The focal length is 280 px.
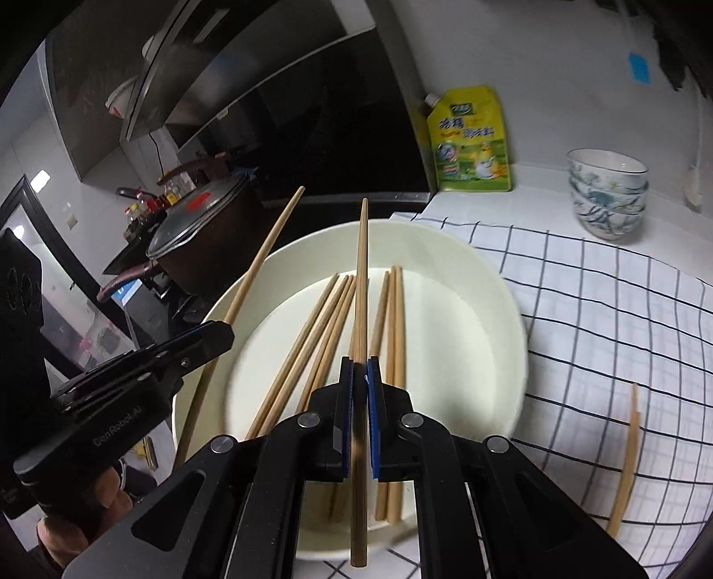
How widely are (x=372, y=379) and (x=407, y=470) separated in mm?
42

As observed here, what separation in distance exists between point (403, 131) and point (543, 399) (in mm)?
393

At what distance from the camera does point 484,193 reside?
0.39 meters

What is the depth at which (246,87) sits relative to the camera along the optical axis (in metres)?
0.40

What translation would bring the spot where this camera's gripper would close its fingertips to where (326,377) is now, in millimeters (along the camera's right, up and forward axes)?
(-29, -29, 107)

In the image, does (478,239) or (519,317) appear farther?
(478,239)

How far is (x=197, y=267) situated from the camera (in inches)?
12.21

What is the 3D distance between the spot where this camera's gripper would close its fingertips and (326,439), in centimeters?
5.7

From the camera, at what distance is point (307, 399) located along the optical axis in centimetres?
22.2

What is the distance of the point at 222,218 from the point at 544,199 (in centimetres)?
46.3

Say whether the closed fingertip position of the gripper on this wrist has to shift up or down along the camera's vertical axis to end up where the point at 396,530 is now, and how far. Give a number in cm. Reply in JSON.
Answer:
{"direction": "down", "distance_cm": 10.1}

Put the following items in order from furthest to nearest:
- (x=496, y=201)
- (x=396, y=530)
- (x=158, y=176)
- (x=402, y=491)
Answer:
(x=158, y=176) > (x=496, y=201) > (x=402, y=491) > (x=396, y=530)

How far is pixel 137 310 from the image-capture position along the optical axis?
2.053ft

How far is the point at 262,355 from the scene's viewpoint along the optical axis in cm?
28.1

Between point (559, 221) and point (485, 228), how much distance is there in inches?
4.84

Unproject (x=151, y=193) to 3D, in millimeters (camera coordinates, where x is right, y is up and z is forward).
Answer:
(-1159, 619, 1117)

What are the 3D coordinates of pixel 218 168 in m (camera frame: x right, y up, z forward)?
(-0.208, 0.201, 0.333)

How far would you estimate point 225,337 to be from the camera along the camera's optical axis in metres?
0.15

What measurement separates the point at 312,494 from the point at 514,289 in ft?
0.88

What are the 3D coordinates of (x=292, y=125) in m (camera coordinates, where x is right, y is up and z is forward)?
(-0.129, 0.349, 0.442)

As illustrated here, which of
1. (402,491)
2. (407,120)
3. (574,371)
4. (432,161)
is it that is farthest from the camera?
(432,161)

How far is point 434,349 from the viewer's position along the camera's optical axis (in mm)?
218

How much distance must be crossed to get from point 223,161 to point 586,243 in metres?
0.49

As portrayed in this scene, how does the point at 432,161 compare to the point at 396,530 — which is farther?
the point at 432,161

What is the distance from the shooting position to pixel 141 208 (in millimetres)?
919

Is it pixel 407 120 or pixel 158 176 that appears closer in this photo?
pixel 407 120

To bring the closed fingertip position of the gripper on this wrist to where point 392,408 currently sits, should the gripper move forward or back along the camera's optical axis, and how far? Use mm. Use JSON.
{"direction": "back", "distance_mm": 41}
